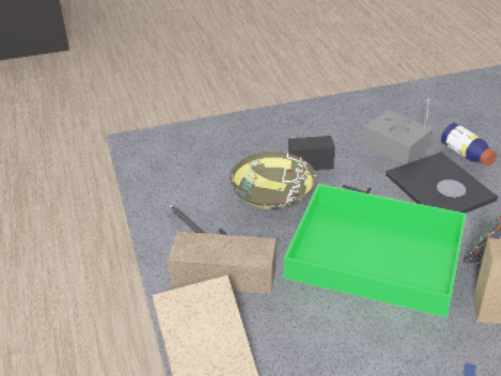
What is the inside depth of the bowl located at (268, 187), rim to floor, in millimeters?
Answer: 38
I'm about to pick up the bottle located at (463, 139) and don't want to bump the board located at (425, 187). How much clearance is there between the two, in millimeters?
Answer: 21
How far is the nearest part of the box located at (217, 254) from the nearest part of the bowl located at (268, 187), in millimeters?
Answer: 94
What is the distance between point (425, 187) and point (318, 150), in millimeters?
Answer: 203
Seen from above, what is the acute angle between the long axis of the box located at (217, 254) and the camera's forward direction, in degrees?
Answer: 81
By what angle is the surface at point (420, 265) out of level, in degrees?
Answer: 0
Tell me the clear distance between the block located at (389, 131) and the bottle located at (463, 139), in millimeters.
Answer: 19
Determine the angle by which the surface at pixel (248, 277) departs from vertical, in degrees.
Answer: 0
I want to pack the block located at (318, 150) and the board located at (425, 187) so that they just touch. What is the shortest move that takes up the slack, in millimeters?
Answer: 96
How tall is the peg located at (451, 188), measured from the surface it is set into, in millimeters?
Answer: 15
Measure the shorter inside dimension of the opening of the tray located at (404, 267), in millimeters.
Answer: 184
